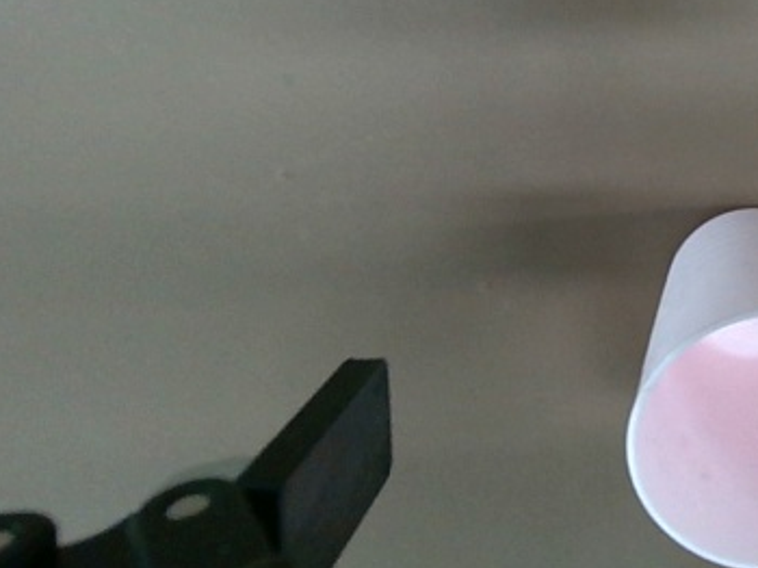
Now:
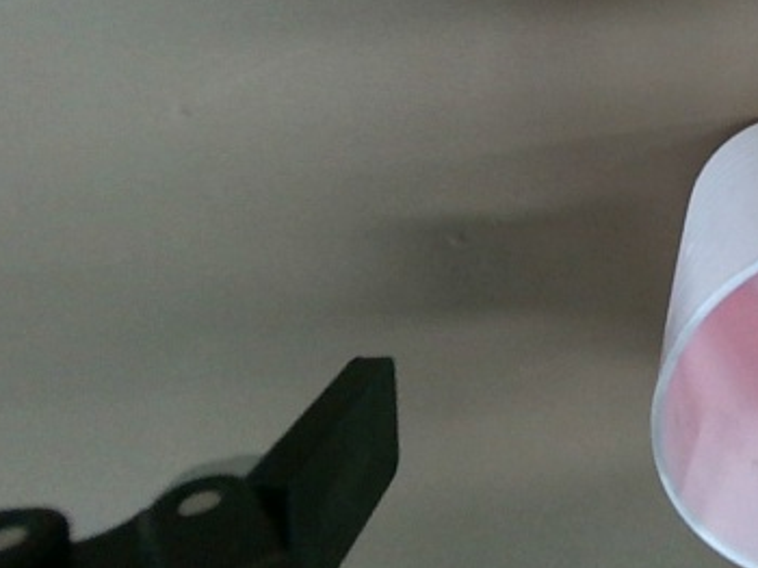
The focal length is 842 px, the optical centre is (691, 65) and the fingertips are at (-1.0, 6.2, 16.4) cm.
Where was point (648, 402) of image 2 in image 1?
[625, 417]
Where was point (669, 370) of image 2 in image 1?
[644, 397]
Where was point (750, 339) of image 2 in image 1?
[708, 380]
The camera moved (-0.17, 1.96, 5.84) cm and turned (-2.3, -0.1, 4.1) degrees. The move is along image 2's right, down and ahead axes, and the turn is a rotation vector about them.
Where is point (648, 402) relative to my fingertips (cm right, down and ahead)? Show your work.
Match in image 1: (625, 417)
Lens distortion: small, but the parallax is too slight for a reliable depth
Depth by eye ≈ 23.2 cm
Right of the camera = (x - centre x) * depth / focal length = (648 - 691) * 23.2 / 842 = -1.2 cm
Down from the camera = (y - centre y) * depth / focal length = (402 - 65) * 23.2 / 842 = 9.3 cm
Offset = (right, down, depth) - fingertips = (-1.2, 9.3, 23.2) - (-1.0, 6.2, 16.4) = (-0.2, 3.1, 6.8) cm
Is that point where the fingertips would close? no
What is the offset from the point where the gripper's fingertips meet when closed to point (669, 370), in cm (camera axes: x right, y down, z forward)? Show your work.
Match in image 1: (644, 397)
Lens distortion: small
Without the rotation = (644, 397) rotated by (2.3, 0.1, -4.1) degrees = (668, 361)
Shift in y = 361 - 370 = -9 px, too small to triangulate
Depth by eye ≈ 13.6 cm
Right of the camera = (x - centre x) * depth / focal length = (669 - 691) * 13.6 / 842 = -0.4 cm
Down from the camera = (y - centre y) * depth / focal length = (370 - 65) * 13.6 / 842 = 4.9 cm
Offset = (right, down, depth) - fingertips = (-0.4, 4.9, 13.6) - (-1.0, 6.2, 16.4) = (0.6, -1.3, -2.8) cm
Is that point where the fingertips would close? maybe
